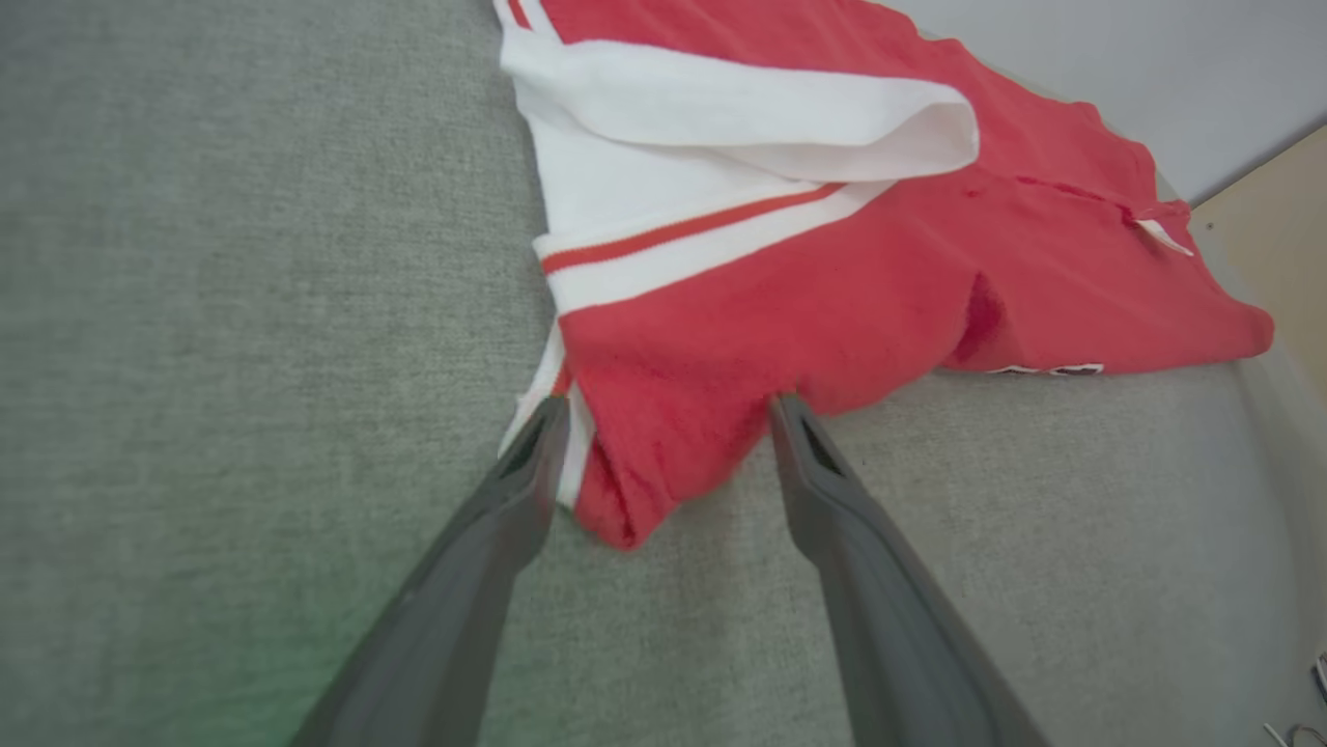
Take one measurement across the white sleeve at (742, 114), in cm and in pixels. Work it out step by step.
Actual span ≈ 12.5 cm
Edge pixels: (521, 86), (977, 145)
Apparent span = √((977 - 521)² + (145 - 86)²) = 460 px
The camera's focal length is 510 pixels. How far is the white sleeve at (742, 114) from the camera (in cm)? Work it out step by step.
Distance = focal length × actual span / apparent span = 510 × 12.5 / 460 = 13.9 cm
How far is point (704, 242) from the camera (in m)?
0.128
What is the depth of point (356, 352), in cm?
9.3
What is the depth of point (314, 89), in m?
0.112
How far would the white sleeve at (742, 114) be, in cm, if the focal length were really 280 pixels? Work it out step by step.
Distance = focal length × actual span / apparent span = 280 × 12.5 / 460 = 7.6 cm
